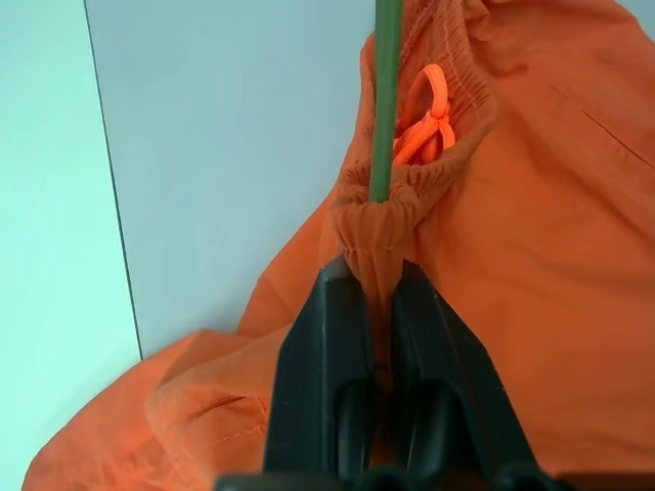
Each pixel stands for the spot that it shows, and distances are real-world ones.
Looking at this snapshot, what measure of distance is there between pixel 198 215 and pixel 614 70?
268 millimetres

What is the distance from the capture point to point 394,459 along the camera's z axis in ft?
0.241

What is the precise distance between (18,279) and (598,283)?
41.6cm

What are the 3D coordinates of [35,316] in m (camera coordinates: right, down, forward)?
(-0.237, 0.059, 0.325)

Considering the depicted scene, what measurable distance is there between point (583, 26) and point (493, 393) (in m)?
0.235

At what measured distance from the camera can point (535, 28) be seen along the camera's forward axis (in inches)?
8.63

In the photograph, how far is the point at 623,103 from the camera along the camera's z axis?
203mm

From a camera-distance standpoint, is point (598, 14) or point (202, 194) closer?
point (598, 14)

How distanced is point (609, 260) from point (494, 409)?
0.170 metres

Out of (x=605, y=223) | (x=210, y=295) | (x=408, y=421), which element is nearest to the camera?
(x=408, y=421)

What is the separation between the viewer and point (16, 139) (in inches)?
14.85

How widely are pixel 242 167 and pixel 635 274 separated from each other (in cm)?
24.3

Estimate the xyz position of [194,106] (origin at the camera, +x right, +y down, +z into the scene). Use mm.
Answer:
(-106, -109, 323)

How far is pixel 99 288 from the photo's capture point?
0.311 m

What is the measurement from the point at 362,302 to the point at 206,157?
27.0 cm

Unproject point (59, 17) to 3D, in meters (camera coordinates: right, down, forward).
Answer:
(-0.261, -0.220, 0.393)

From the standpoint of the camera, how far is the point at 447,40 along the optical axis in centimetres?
13.3

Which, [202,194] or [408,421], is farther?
[202,194]

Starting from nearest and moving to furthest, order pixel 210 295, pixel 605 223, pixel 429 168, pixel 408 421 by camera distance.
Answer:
pixel 408 421
pixel 429 168
pixel 605 223
pixel 210 295

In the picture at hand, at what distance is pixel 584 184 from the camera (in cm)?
19.9

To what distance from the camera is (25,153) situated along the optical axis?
0.370 m

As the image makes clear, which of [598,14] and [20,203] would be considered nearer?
[598,14]

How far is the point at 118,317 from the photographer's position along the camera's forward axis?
0.300 meters
